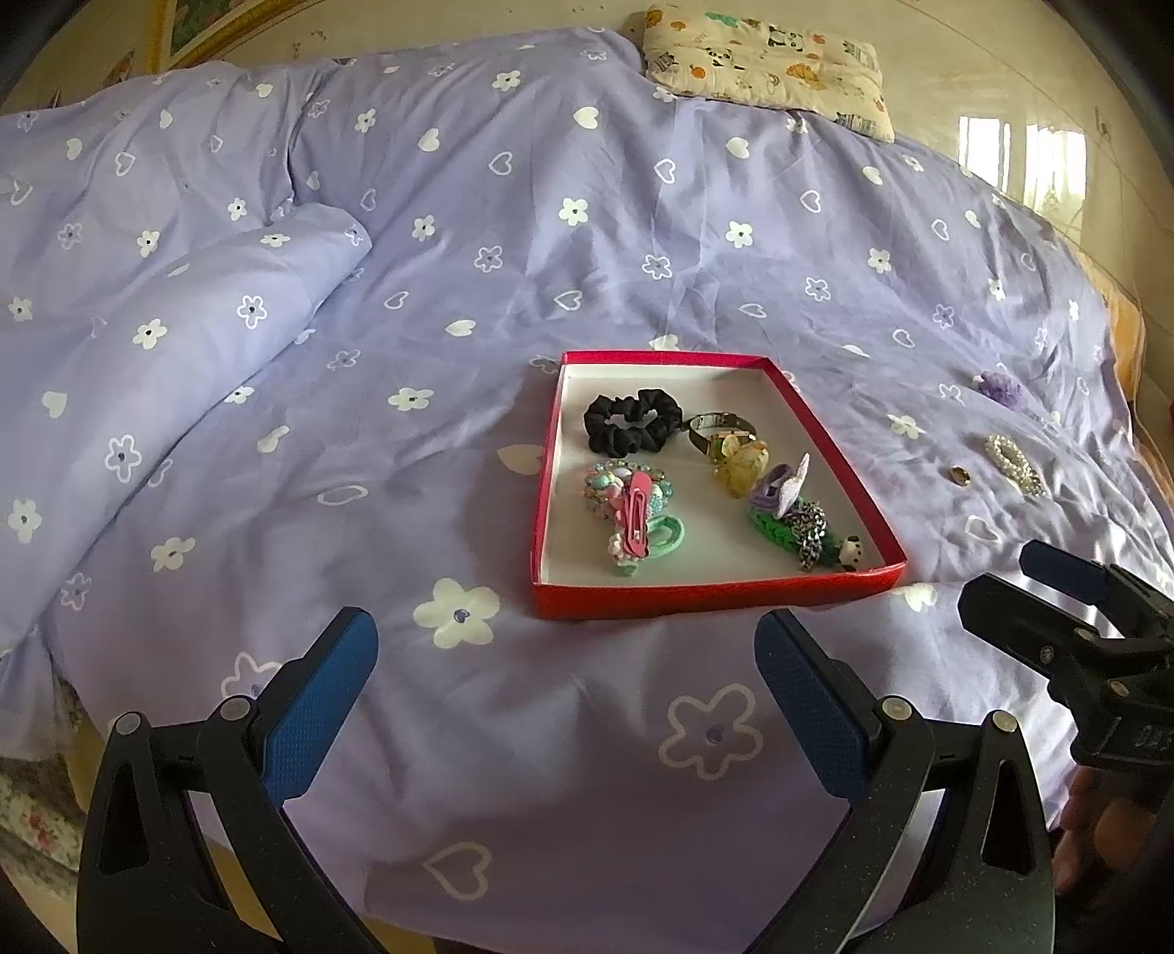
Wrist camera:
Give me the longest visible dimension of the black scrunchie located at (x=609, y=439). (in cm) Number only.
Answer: 8.0
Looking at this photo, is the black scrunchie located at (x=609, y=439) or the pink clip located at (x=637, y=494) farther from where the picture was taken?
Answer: black scrunchie
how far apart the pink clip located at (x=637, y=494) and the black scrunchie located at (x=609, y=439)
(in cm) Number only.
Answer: 8.5
